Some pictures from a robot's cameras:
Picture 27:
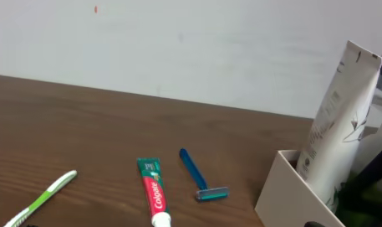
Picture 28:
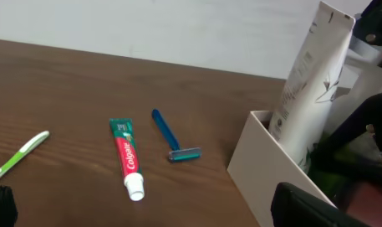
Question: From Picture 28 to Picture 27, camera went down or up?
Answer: up

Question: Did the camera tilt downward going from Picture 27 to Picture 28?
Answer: yes

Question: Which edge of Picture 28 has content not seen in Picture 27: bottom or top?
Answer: bottom

